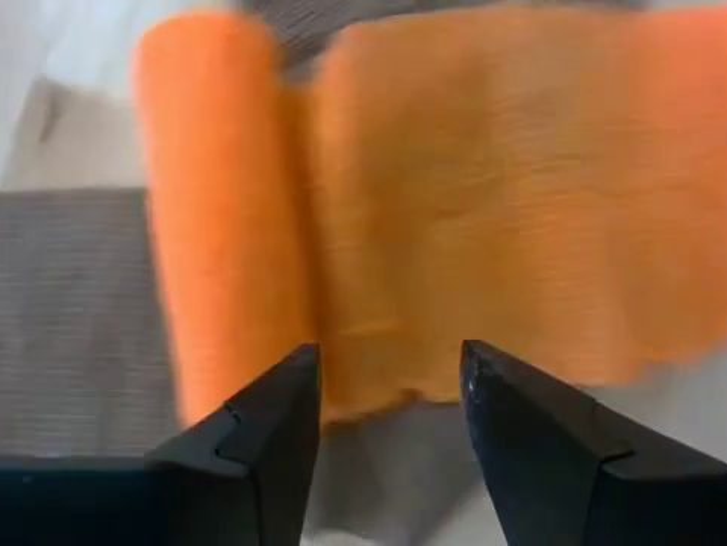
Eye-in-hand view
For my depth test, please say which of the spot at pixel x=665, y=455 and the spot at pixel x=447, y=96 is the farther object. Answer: The spot at pixel x=447, y=96.
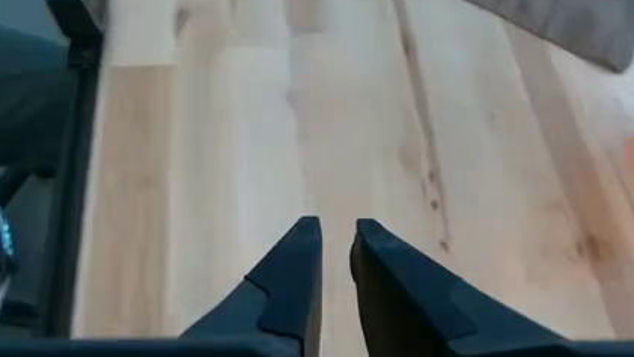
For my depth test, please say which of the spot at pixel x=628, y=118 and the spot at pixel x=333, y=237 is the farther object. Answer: The spot at pixel x=628, y=118.
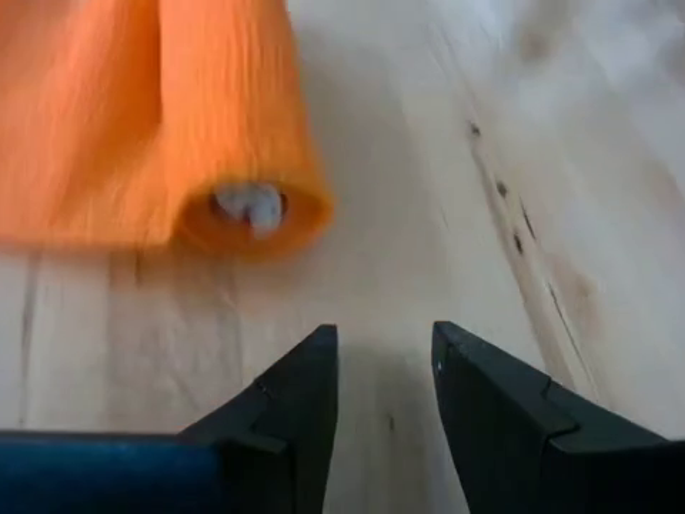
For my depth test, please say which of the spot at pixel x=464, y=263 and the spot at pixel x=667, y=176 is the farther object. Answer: The spot at pixel x=667, y=176.
